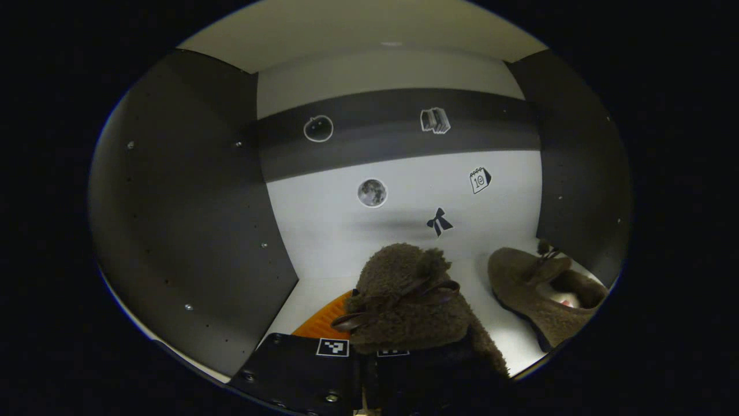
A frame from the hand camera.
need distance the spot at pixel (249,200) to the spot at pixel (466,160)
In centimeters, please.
Roughly 30.8 cm.
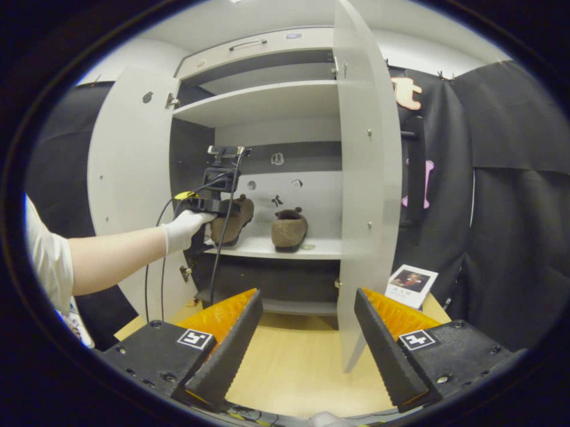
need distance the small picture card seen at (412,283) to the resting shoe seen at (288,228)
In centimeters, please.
Roughly 54.9 cm.
